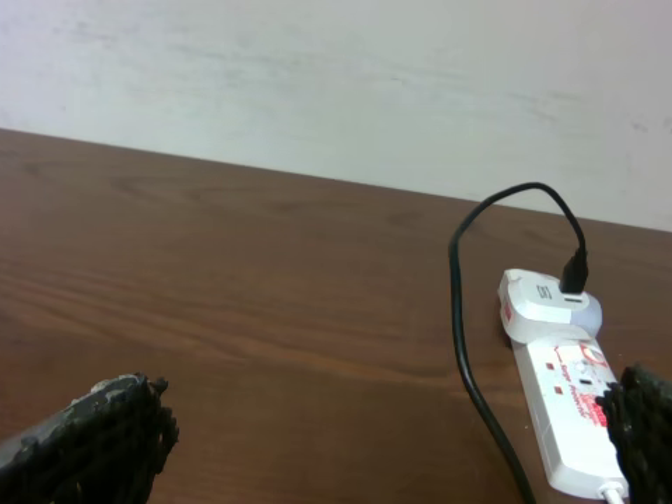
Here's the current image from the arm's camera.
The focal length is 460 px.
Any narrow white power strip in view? Yep
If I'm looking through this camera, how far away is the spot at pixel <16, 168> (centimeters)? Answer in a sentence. From the look of it, the spot at pixel <16, 168> is 57 centimetres from the camera.
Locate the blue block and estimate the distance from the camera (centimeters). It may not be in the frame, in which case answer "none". none
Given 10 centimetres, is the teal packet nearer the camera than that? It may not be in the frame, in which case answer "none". none
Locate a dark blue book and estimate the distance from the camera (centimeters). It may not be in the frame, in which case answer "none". none
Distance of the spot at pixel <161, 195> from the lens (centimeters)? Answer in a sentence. Seen from the camera, the spot at pixel <161, 195> lies at a depth of 54 centimetres.
